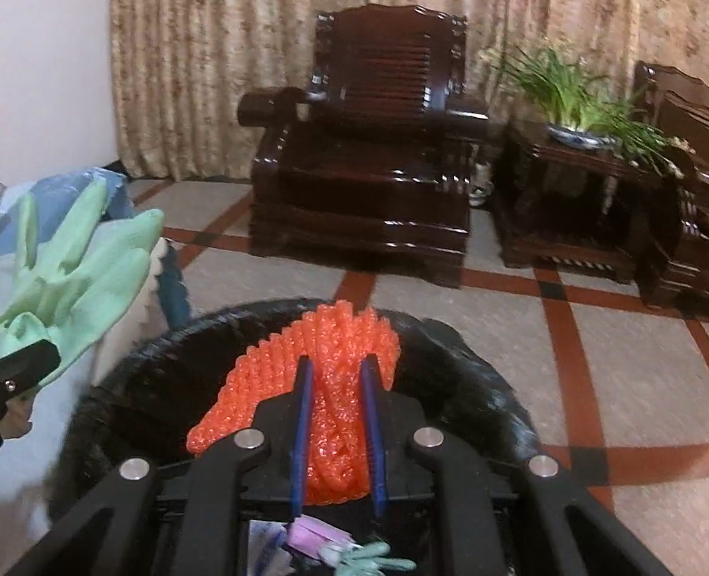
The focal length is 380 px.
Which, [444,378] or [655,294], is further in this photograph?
[655,294]

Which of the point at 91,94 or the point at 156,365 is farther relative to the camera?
the point at 91,94

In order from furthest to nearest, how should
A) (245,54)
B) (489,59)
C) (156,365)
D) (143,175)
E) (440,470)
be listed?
(143,175), (245,54), (489,59), (156,365), (440,470)

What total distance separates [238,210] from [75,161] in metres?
1.28

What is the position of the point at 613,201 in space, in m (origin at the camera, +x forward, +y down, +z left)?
(1.611, -0.434, -1.377)

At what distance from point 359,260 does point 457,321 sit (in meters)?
0.46

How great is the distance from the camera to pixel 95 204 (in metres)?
0.18

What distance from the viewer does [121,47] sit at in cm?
180.4

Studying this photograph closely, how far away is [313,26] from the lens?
159.9cm

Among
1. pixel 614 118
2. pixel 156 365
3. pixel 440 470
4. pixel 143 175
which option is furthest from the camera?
pixel 143 175

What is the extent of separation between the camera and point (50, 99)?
4.880 ft

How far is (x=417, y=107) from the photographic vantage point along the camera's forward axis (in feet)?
5.06

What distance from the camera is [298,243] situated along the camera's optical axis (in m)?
1.38

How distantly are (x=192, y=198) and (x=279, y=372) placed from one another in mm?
2123

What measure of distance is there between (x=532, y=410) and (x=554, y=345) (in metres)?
0.29

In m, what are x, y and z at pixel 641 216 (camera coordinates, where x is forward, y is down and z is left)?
(1.214, -0.278, -1.204)

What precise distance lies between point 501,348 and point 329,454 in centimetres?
105.5

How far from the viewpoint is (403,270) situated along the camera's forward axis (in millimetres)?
1386

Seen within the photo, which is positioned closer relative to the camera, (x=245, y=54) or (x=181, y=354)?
(x=181, y=354)

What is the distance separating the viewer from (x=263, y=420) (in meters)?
0.09

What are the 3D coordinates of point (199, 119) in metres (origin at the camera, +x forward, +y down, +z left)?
(2.026, -1.040, 0.954)

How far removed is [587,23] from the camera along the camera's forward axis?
1.23m

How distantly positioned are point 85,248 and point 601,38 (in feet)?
6.96
